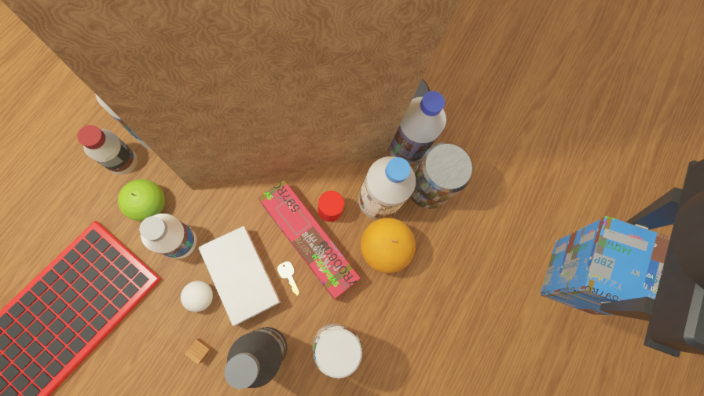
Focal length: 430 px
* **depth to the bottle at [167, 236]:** 554 mm
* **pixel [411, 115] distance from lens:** 591 mm
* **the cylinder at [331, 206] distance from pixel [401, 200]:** 113 mm
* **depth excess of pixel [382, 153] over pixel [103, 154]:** 99 mm
